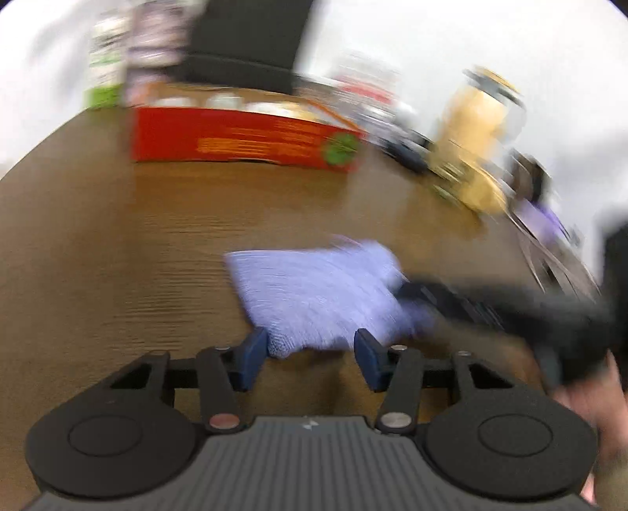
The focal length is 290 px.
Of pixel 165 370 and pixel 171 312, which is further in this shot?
pixel 171 312

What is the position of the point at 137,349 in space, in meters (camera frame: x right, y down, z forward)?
(-0.097, 0.048, 0.137)

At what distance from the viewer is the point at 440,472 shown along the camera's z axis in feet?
0.14

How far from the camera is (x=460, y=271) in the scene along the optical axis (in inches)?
12.18

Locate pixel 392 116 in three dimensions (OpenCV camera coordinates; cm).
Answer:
(22.8, -41.5, 73.1)

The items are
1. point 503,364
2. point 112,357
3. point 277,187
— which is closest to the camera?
point 112,357

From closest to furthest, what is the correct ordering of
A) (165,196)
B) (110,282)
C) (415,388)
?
1. (415,388)
2. (110,282)
3. (165,196)

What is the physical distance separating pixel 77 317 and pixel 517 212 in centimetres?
85.3

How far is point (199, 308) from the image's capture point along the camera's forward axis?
6.81 inches

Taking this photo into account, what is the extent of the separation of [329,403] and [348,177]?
0.35m

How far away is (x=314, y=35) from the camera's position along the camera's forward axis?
1.868 ft

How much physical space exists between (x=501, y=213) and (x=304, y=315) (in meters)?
0.66

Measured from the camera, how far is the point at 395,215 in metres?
0.36

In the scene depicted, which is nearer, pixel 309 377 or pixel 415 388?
pixel 415 388

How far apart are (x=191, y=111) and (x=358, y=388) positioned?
1.020 ft

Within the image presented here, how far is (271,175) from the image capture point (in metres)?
0.35

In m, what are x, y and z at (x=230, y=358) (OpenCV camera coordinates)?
(-0.030, 0.035, 0.101)

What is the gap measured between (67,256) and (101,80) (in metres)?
0.52

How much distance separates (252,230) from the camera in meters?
0.25

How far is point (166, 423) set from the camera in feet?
0.17

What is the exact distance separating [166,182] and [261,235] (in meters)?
0.13

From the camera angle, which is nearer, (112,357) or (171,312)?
(112,357)

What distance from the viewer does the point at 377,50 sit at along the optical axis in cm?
63.0
